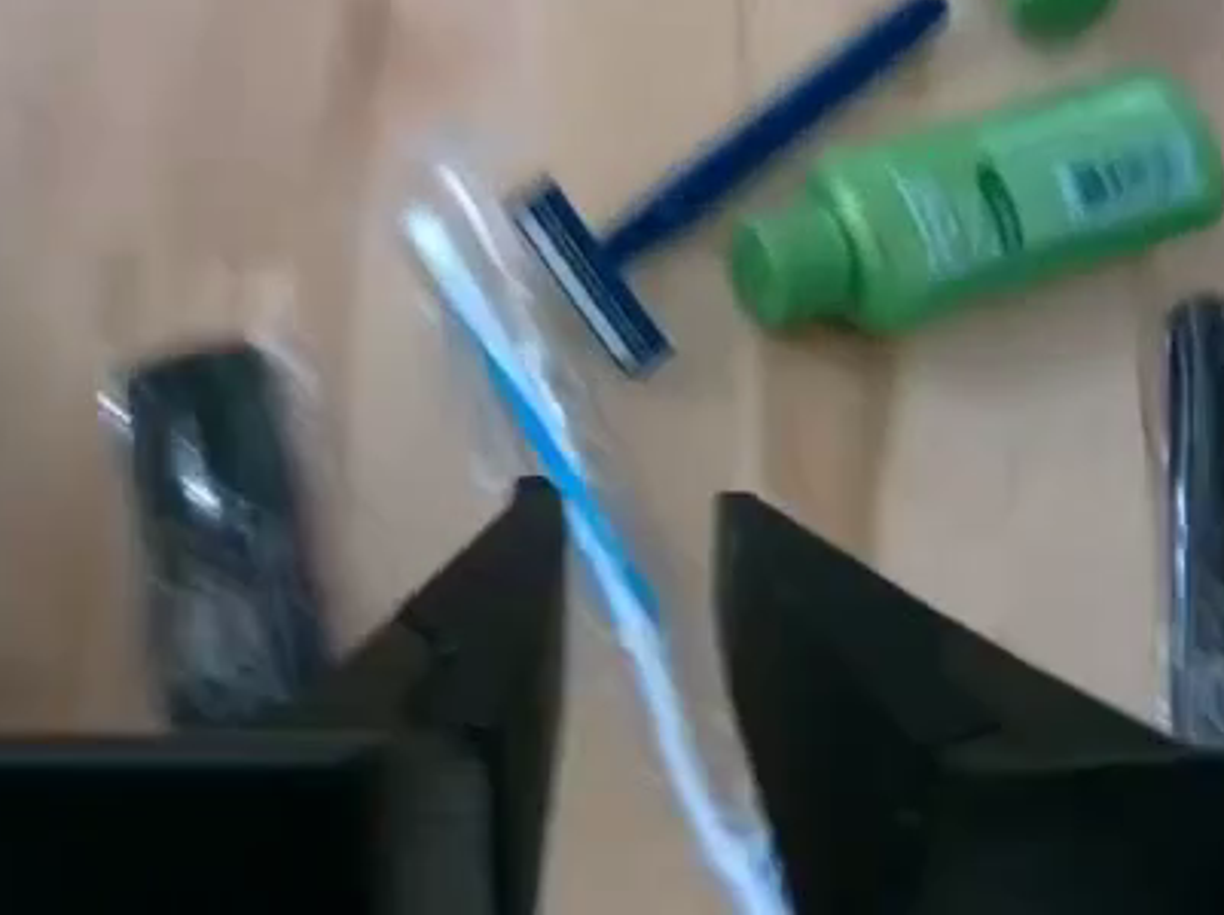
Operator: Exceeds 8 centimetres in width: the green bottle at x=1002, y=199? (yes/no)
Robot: no
